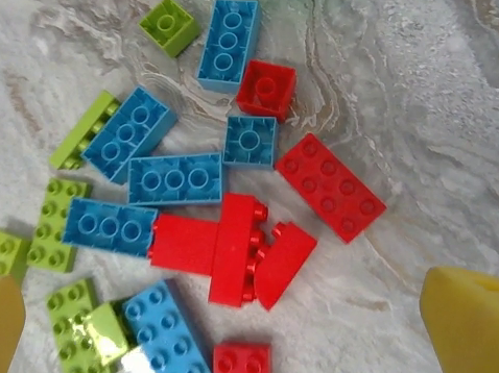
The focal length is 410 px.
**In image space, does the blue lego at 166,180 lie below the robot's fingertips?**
No.

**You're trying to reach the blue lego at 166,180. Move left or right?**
Left, I think.

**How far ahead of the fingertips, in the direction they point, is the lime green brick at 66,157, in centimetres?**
17.7 centimetres forward.

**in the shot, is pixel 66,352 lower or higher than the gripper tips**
Pixel 66,352 is lower in the shot.

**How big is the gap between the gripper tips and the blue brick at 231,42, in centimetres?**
Close to 22.3 centimetres.

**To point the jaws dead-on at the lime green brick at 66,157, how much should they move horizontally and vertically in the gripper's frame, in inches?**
Go 4.1 inches left and 2.4 inches down.

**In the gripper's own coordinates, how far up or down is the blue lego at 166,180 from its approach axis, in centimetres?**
Go 6.7 centimetres down.

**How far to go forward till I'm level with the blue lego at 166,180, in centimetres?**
15.9 centimetres.

